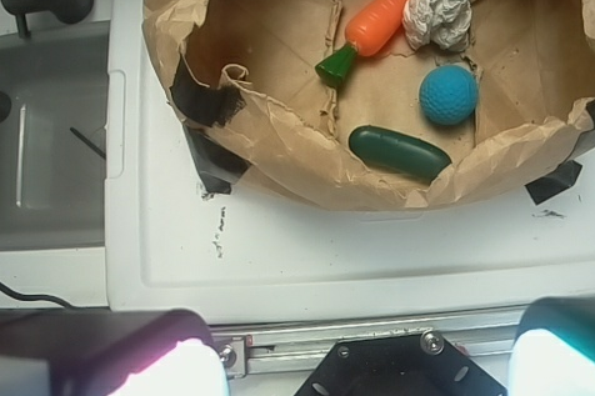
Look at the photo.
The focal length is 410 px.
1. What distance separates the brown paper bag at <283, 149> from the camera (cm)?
17.4 centimetres.
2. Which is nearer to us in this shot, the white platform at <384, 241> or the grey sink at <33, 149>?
The white platform.
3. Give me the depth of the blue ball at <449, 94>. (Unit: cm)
26.9 centimetres.
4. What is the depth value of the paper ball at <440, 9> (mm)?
263 millimetres.
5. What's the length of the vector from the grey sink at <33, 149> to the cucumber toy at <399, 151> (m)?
0.389 metres.
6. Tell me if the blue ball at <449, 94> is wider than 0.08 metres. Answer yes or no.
No.
